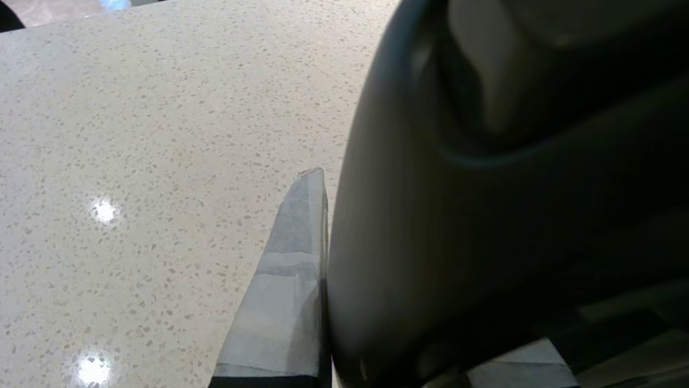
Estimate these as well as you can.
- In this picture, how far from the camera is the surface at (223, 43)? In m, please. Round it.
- roughly 0.43 m
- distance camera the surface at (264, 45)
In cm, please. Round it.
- roughly 43 cm
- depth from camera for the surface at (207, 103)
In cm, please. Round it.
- roughly 38 cm
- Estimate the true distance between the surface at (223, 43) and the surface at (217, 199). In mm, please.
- roughly 187 mm
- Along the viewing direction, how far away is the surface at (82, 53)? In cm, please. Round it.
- roughly 44 cm
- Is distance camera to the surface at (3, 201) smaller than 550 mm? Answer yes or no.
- yes
